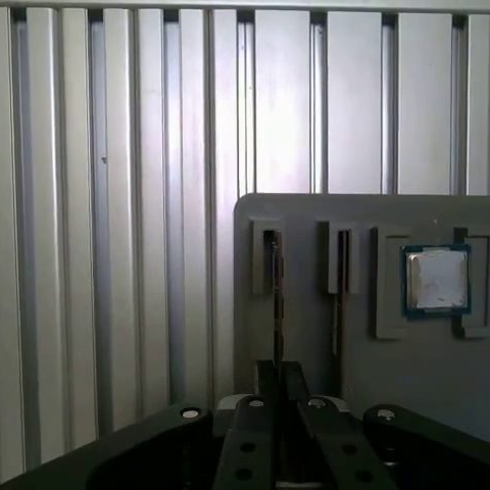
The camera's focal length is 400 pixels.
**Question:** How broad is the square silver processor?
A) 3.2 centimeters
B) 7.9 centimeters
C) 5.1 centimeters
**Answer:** A) 3.2 centimeters

